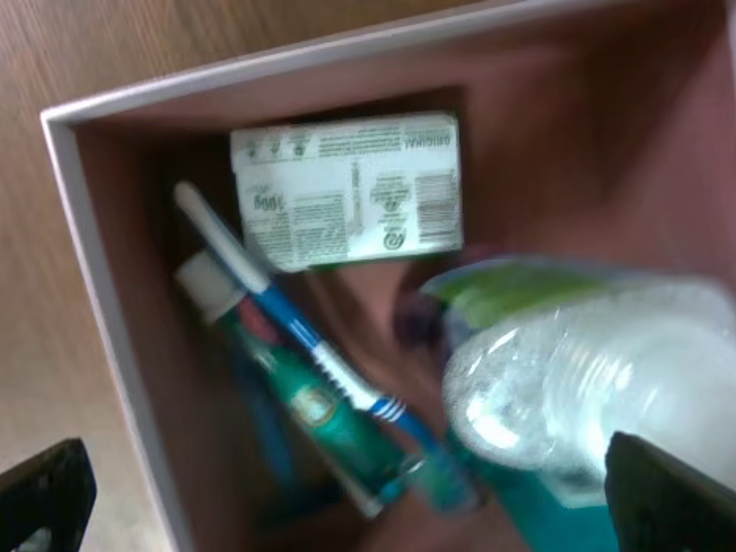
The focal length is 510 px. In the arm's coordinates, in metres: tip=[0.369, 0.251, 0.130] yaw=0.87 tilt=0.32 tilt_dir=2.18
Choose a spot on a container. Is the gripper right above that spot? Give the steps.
Container: pixel (618, 101)
Spot straight below the gripper: (314, 337)
Error right in the image ≈ 0.122 m
Error up in the image ≈ 0.095 m
Image right, in the arm's axes = (cos(yaw), sin(yaw)) = (cos(0.87), sin(0.87)) = (0.645, 0.764)
Image up, in the arm's axes = (-sin(yaw), cos(yaw)) = (-0.764, 0.645)
Move = error right × image right + error up × image up = 0.122 × (0.645, 0.764) + 0.095 × (-0.764, 0.645) = (0.006, 0.154) m
Target = tip + move = (0.369, 0.251) + (0.006, 0.154) = (0.375, 0.405) m
Length of the move = √(0.006² + 0.154²) = 0.154 m
Lined up (within 0.02 m)? 0.154 ≥ 0.02, so no
